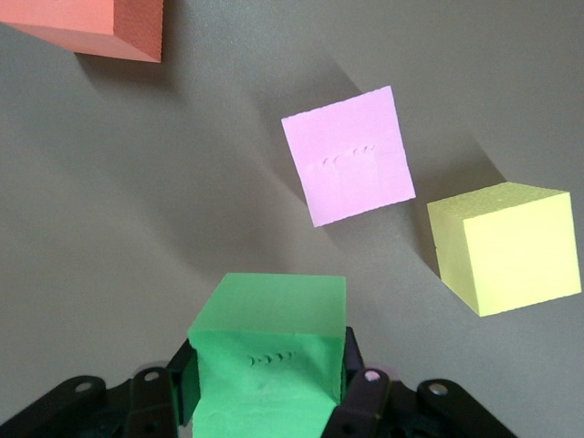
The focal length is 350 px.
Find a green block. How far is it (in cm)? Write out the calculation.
Location: (266, 335)
Opposite edges: (198, 355), (342, 355)
Size in pixels = 342 − 198 = 144 px
True size ≈ 5.4 cm
Depth = focal length × true size ÷ size in pixels = 350 × 5.4 ÷ 144 = 13.1 cm
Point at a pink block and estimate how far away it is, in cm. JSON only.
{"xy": [104, 27], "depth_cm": 18.1}
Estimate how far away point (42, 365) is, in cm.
29.1
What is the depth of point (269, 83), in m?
0.243
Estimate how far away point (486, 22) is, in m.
0.233
